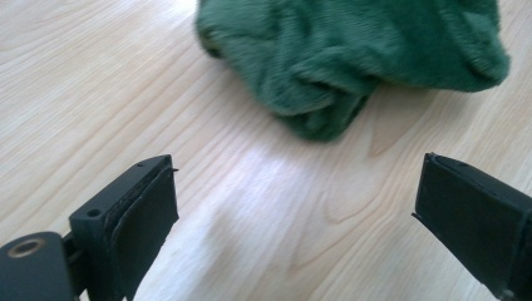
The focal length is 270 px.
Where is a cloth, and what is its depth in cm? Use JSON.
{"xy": [350, 57], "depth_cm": 11.3}
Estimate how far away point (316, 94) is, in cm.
12.1
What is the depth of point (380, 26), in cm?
11.5
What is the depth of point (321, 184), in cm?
14.1
